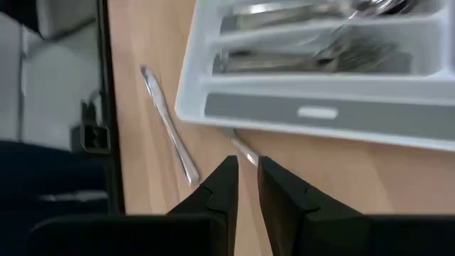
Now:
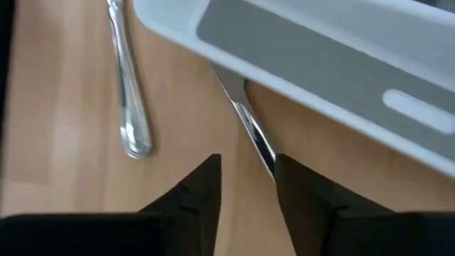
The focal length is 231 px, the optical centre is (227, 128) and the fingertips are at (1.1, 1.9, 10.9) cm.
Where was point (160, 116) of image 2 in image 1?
[200, 162]
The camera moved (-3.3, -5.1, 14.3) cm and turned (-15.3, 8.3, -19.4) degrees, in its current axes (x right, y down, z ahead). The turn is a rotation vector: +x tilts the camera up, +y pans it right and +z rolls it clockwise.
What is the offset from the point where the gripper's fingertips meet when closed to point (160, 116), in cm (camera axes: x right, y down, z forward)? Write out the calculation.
In image 1: (200, 162)
Lens distortion: small
Corrected for the turn = (200, 162) rotated by (15.3, -8.3, 19.4) degrees = (166, 84)
Shift in y = 84 - 116 = -32 px
Pixels from centre = 84 - 128 = -44 px
Depth = (focal length × move down - pixels from centre × move ahead) / shift = (231 × (-5.1) - (-44) × 14.3) / (-32) = (-1178.1 - (-629.2)) / (-32) = -548.9 / (-32) = 17.2 cm
Right of the camera = (x - centre x) × depth / focal length = (160 - 227) × 17.2 / 231 = -5.0 cm
Down from the camera = (y - centre y) × depth / focal length = (116 - 128) × 17.2 / 231 = -0.9 cm
Offset = (right, down, depth) - fingertips = (-5.0, -0.9, 17.2) - (1.1, 1.9, 10.9) = (-6.1, -2.8, 6.3) cm
Between the fingers? no
